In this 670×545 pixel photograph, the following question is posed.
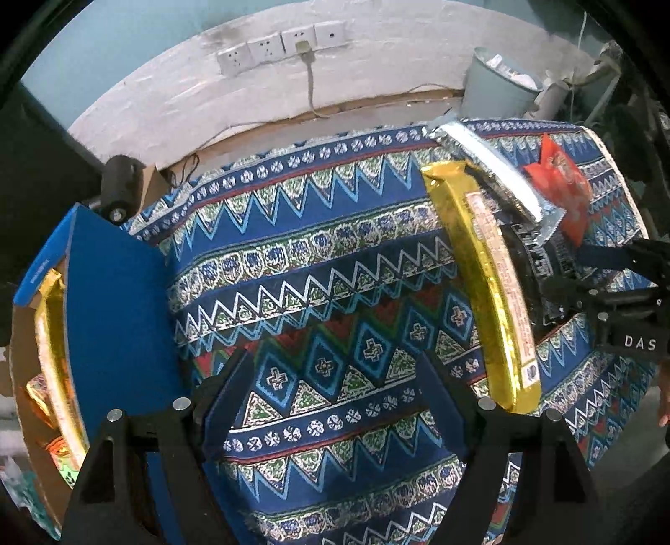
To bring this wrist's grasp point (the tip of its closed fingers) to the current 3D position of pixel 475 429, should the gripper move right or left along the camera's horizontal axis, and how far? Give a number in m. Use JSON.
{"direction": "right", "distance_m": 0.045}

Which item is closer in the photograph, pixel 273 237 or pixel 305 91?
pixel 273 237

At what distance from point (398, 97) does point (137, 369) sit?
980mm

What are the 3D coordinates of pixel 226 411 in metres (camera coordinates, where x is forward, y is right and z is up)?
(0.079, -0.039, -0.047)

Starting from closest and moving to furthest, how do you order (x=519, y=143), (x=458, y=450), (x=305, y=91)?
(x=458, y=450)
(x=519, y=143)
(x=305, y=91)

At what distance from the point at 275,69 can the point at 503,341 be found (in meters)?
0.785

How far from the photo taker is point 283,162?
207 millimetres

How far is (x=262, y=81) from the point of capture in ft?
1.799

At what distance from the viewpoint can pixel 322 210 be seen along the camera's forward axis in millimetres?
206

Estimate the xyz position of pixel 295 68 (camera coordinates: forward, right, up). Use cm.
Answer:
(53.3, -10.5, 59.9)

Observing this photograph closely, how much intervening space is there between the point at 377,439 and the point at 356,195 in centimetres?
19.4

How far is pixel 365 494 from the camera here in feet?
0.468

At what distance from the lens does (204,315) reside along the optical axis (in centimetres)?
17.7

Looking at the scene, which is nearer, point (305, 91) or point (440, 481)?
point (440, 481)

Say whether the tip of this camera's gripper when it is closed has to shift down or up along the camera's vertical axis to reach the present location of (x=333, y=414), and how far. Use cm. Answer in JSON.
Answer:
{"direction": "down", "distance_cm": 5.8}

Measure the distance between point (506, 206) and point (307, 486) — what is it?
0.944 feet

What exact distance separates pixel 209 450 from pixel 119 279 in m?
0.154

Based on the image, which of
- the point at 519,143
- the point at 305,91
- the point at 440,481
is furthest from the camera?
the point at 305,91

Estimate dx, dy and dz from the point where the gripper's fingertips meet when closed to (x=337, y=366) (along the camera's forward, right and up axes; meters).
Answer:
(0.044, 0.003, -0.025)

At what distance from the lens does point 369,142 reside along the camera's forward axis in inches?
8.21

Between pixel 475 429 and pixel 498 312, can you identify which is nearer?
pixel 475 429

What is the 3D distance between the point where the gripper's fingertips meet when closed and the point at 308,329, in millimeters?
53

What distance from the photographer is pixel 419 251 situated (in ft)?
0.652

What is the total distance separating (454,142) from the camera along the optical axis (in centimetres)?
19.2

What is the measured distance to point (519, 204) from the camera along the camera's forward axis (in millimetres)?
157

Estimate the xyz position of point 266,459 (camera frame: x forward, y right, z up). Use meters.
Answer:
(0.146, -0.048, -0.126)

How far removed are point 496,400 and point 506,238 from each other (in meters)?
0.131
